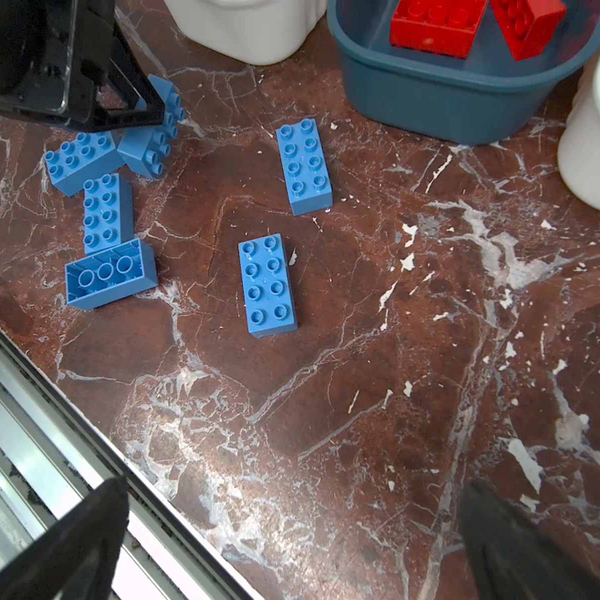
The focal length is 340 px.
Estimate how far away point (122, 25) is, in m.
0.361
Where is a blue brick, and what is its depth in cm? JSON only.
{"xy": [269, 305], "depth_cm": 23.0}
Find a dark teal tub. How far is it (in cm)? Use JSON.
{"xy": [469, 101], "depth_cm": 21.1}
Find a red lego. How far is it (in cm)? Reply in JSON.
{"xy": [432, 26], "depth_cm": 25.9}
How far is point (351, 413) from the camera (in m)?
0.221
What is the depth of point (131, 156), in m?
0.256
